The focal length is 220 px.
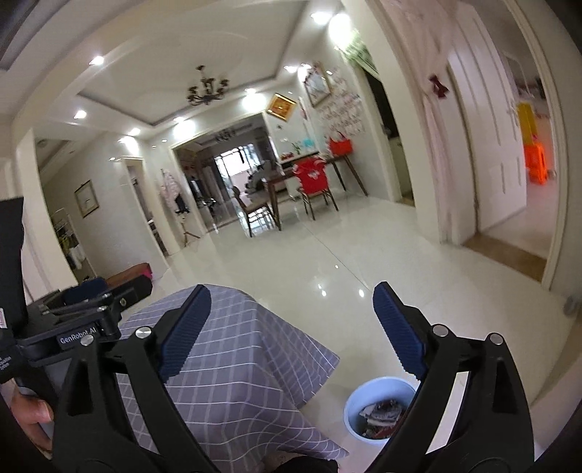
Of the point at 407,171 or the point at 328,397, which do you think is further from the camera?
the point at 407,171

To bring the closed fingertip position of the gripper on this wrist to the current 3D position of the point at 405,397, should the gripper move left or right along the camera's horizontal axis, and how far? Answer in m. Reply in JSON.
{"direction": "right", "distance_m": 0.391}

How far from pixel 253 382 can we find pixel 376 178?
3008mm

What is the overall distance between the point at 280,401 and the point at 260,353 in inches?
3.70

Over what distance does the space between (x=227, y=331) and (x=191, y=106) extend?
14.668 ft

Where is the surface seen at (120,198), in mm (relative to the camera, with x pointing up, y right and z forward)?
(398, -2534, 2582)

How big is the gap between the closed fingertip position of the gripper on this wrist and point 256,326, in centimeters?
31.2

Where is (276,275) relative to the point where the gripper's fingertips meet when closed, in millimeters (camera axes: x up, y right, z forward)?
(-422, -138, 1899)

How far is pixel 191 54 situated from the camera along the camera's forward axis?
6.599 ft

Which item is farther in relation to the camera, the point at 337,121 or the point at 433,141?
the point at 337,121

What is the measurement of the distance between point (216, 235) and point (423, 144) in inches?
147.73

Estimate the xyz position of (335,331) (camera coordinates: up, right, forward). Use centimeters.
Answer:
(-61.2, 25.5, 117.7)

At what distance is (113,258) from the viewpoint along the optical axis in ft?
8.643

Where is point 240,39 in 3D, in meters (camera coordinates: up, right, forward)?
(2.417, -0.672, 2.117)

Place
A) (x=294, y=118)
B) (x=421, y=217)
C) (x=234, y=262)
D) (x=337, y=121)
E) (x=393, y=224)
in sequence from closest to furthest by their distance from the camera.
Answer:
(x=421, y=217) < (x=393, y=224) < (x=234, y=262) < (x=337, y=121) < (x=294, y=118)

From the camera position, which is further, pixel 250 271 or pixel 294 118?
pixel 294 118

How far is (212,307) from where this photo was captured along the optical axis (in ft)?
1.644

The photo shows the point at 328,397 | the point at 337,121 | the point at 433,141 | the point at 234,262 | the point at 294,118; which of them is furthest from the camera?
the point at 294,118

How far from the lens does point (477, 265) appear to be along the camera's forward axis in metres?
1.108

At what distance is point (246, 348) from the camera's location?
0.333 m

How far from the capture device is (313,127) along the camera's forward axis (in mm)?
4184

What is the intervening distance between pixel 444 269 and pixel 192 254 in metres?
3.590

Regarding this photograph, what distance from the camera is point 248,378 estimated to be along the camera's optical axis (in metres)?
0.276

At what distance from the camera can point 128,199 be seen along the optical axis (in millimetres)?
2698

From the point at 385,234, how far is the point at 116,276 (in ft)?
12.206

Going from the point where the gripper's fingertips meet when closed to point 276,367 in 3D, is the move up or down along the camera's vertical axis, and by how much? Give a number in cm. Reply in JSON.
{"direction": "down", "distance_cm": 21.9}

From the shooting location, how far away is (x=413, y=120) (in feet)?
4.239
